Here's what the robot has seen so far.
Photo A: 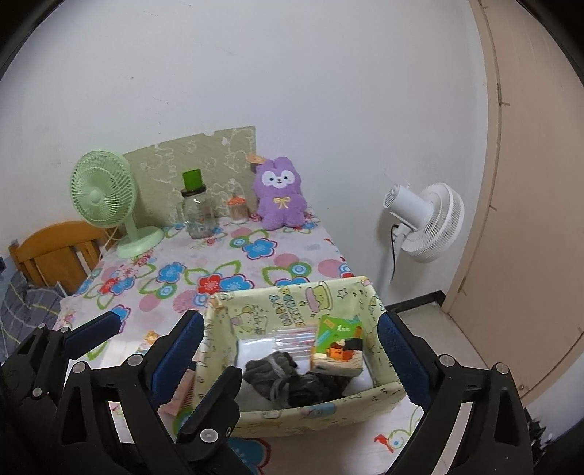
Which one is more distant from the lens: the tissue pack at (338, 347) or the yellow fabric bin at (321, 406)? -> the tissue pack
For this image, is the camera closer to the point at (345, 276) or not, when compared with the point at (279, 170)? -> yes
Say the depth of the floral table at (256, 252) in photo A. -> 52.1 cm
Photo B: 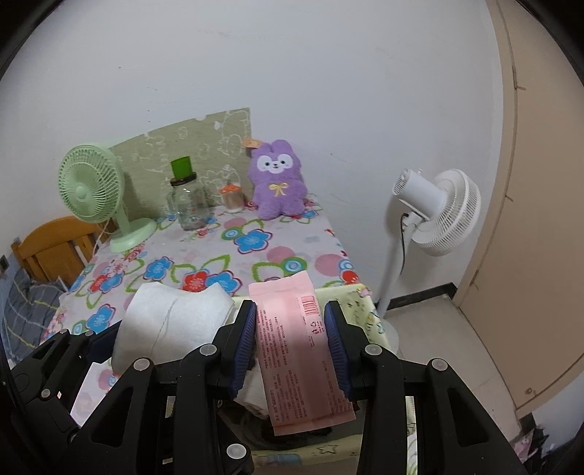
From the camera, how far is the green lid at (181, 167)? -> 47.3 cm
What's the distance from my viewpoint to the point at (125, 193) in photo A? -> 43.6 cm
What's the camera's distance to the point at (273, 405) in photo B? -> 8.8 cm
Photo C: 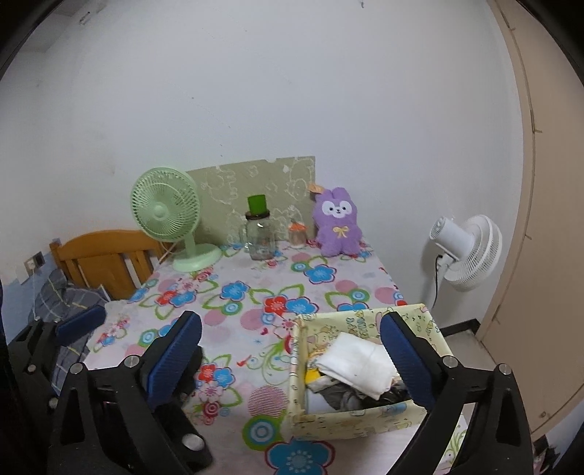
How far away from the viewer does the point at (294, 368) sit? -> 22.2 cm
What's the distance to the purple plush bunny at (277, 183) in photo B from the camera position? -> 53.2 cm
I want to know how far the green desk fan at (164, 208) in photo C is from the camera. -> 50.6 cm
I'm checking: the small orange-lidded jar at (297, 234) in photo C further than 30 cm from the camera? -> yes
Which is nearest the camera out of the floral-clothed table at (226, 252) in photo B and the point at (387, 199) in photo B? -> the floral-clothed table at (226, 252) in photo B
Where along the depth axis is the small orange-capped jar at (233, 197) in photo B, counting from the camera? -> 58.3 cm
